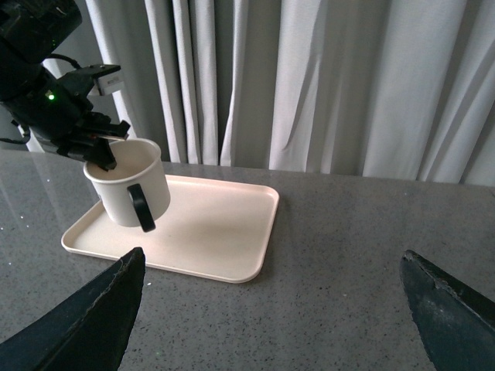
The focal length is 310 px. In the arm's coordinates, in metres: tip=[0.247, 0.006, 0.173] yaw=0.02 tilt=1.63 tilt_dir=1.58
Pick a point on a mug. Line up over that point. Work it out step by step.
Mug: at (133, 192)
Spot straight below the gripper: below the picture
Error right in the picture ≈ -0.145 m
Error up in the picture ≈ 0.242 m
Picture right, in the arm's axes = (cos(yaw), sin(yaw)) = (cos(0.02), sin(0.02)) = (1.000, 0.020)
Picture up, in the arm's axes = (-sin(yaw), cos(yaw)) = (-0.020, 1.000)
Move = error right · picture right + error up · picture up = -0.145 · (1.000, 0.020) + 0.242 · (-0.020, 1.000) = (-0.150, 0.239) m
New position = tip + move = (0.247, 0.006) + (-0.150, 0.239) = (0.097, 0.245) m
Distance to move = √((-0.150)² + 0.239²) = 0.282 m
Lined up already (within 0.02 m)? 0.282 ≥ 0.02, so no
